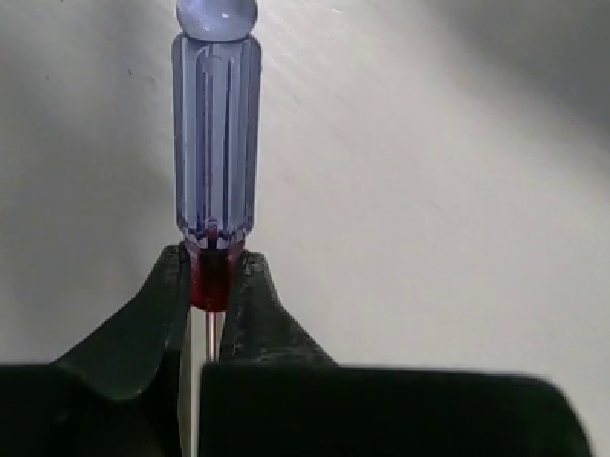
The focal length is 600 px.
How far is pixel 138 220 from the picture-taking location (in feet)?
0.640

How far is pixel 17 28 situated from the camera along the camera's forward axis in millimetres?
157

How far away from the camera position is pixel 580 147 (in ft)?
0.721

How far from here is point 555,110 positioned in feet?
0.688

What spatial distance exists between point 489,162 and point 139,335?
0.520 ft

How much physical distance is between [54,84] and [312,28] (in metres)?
0.078

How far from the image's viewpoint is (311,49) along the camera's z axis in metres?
0.180

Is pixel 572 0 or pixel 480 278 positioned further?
pixel 480 278

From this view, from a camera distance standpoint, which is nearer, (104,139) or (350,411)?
(350,411)

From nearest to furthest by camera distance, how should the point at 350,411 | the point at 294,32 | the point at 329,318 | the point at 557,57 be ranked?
the point at 350,411
the point at 294,32
the point at 557,57
the point at 329,318

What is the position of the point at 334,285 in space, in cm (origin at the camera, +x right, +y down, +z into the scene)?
(1.0, 2.1, 22.6)

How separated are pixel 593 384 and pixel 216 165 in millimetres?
231

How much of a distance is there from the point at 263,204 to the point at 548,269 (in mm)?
119

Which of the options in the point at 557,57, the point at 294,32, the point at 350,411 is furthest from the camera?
the point at 557,57

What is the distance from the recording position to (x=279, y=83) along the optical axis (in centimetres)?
18.3

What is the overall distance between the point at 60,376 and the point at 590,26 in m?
0.204

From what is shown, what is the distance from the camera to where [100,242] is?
196mm

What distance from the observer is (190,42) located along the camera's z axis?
4.56 inches

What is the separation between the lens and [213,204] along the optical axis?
0.135 m

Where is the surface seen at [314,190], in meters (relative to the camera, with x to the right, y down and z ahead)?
(0.003, -0.013, 0.204)

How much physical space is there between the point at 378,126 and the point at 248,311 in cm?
11.3

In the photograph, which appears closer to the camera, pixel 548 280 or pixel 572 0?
pixel 572 0

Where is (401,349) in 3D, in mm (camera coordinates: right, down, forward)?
(38, 48, 250)
